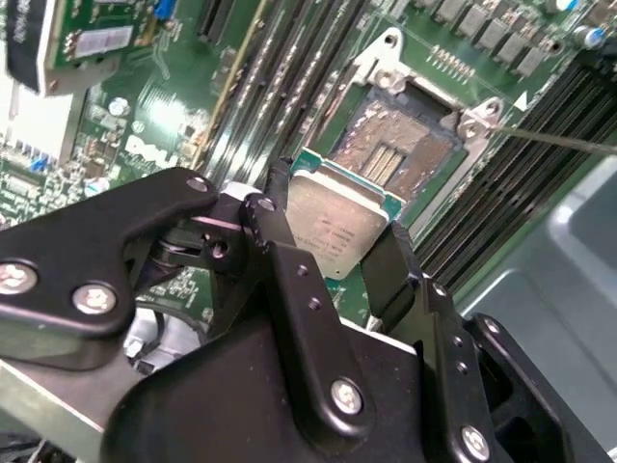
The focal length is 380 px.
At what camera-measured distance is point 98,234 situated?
0.240 ft

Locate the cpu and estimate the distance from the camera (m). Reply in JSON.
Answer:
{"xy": [333, 231], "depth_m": 0.153}

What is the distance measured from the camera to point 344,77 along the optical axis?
165 millimetres

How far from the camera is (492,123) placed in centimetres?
17.4

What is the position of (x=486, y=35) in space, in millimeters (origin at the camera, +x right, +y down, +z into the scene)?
(71, -77, 151)

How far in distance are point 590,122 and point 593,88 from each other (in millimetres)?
16

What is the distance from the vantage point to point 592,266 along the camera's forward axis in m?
0.168

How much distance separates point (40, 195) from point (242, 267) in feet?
0.500

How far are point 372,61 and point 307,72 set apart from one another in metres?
0.028

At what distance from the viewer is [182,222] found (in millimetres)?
99

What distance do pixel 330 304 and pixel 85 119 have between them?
0.160 meters

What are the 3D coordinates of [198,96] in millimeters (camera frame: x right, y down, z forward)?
(-49, -59, 171)

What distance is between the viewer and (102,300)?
0.062 meters

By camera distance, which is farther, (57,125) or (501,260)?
(501,260)

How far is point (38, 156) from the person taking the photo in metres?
0.187

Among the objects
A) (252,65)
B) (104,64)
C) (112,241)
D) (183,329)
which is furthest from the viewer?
(183,329)

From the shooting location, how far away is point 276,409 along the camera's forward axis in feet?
0.203

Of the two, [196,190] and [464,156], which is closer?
[196,190]
